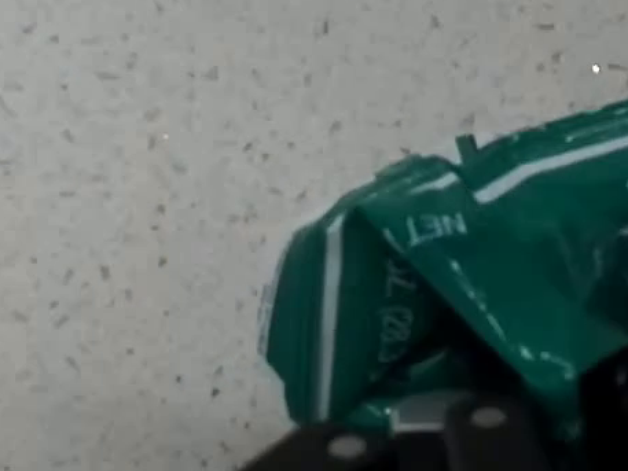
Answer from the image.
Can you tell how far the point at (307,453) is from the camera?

11.8 cm.

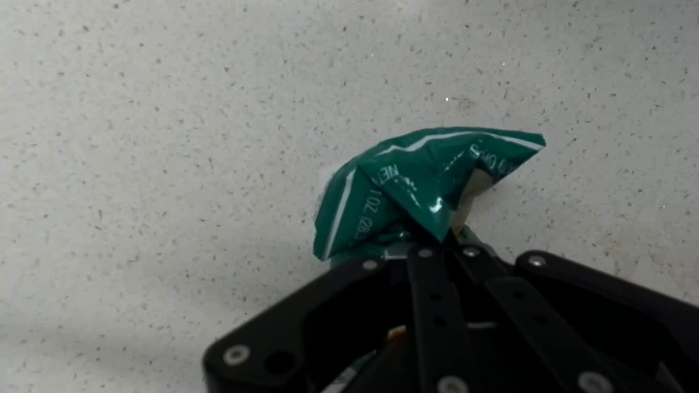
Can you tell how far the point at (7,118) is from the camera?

20.2 cm.

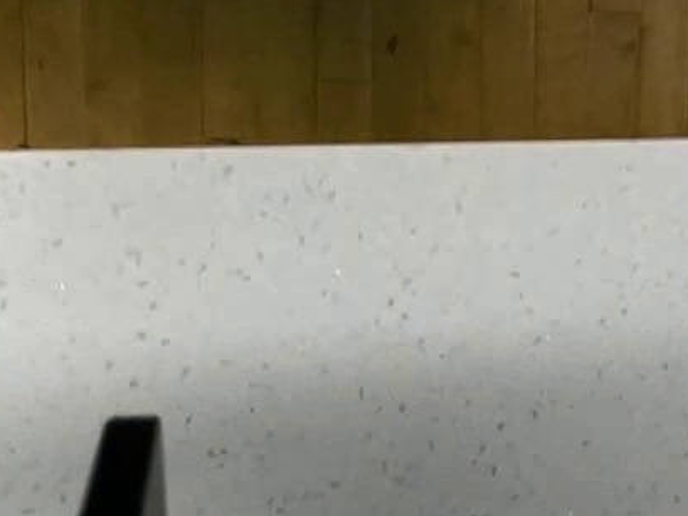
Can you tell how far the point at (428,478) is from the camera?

39.1 cm.

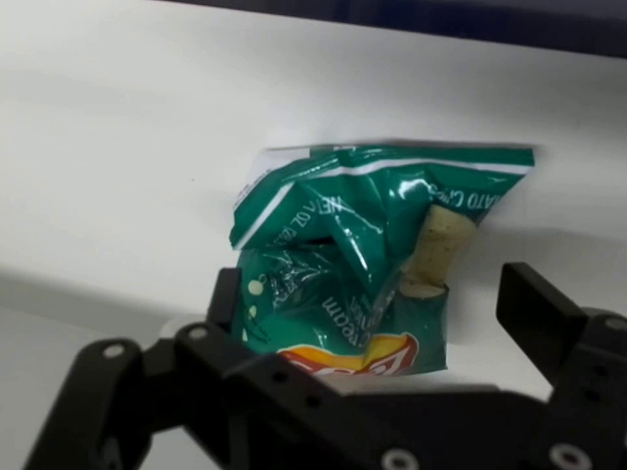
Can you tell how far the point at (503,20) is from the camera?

15.2 cm.

